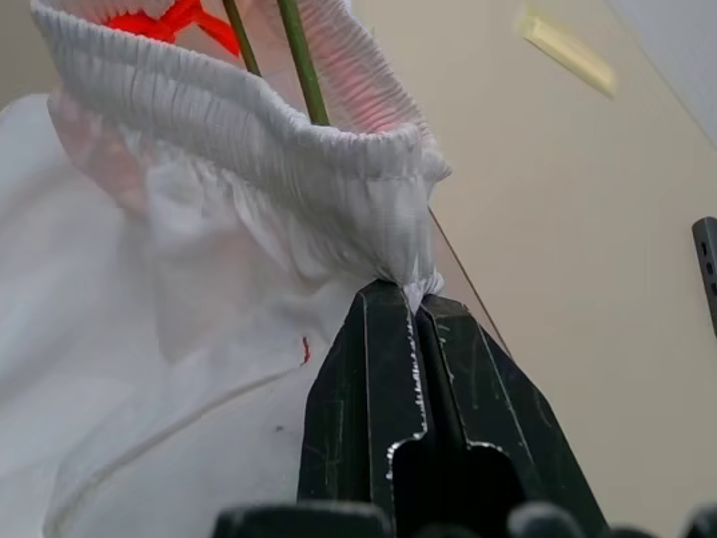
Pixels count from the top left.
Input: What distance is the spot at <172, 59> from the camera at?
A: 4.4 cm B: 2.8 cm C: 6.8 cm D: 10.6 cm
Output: D: 10.6 cm
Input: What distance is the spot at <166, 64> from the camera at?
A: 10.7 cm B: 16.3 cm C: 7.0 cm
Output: A: 10.7 cm
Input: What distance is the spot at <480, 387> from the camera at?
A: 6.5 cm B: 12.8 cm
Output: A: 6.5 cm
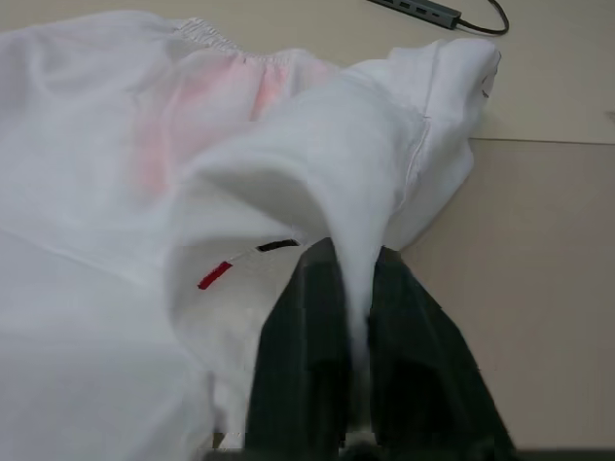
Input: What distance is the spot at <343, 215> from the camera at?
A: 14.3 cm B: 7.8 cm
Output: B: 7.8 cm
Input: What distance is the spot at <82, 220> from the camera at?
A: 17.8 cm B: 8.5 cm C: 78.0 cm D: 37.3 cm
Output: A: 17.8 cm
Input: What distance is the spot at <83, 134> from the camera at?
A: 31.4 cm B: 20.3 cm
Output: B: 20.3 cm
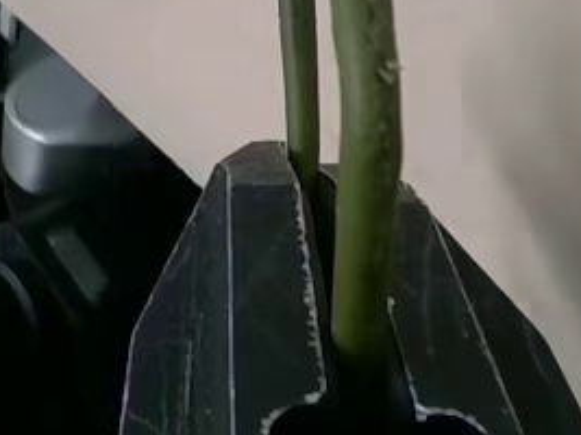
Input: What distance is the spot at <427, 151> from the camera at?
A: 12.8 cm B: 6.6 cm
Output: A: 12.8 cm
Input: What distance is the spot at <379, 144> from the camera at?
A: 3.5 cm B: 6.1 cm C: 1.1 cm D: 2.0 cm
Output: B: 6.1 cm
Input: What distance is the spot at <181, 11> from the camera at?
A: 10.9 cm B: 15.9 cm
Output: B: 15.9 cm
